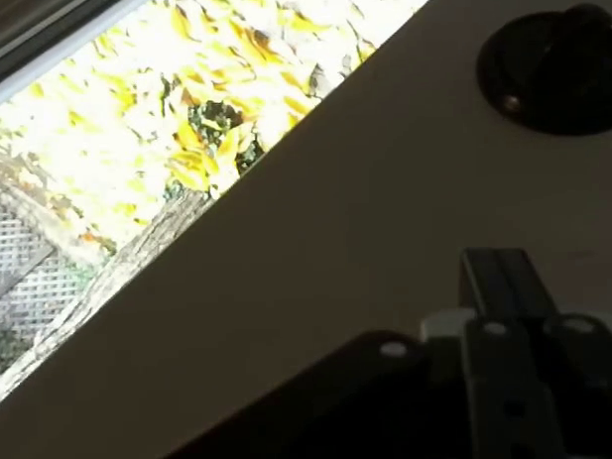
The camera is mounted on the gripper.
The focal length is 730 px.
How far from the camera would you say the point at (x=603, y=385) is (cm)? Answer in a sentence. The z-distance from the camera to the point at (x=603, y=385) is 10.2 cm.
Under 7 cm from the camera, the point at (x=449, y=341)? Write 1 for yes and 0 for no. 0
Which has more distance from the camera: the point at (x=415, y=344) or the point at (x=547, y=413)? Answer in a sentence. Between the point at (x=547, y=413) and the point at (x=415, y=344), the more distant from the lens is the point at (x=415, y=344).
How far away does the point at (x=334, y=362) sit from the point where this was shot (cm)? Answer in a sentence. The point at (x=334, y=362) lies at roughly 11.8 cm from the camera.
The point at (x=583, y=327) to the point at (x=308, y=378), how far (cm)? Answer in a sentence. The straight-line distance between the point at (x=583, y=327) and the point at (x=308, y=378) is 4.9 cm.
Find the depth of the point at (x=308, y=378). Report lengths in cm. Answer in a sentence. Along the camera's viewing axis, the point at (x=308, y=378) is 11.4 cm out.
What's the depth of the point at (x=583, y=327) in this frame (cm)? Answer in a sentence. The camera sees the point at (x=583, y=327) at a depth of 12.4 cm.
